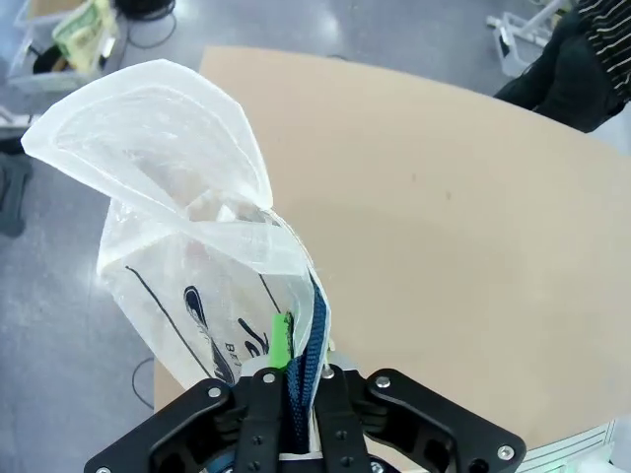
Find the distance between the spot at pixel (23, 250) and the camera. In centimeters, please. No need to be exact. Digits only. 128
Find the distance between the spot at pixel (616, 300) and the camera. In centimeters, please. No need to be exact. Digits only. 52
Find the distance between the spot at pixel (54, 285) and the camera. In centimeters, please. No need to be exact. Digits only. 129
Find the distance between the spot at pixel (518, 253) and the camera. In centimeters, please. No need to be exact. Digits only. 49
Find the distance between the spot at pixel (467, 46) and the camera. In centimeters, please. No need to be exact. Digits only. 163
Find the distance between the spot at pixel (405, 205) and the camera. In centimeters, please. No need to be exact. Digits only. 47
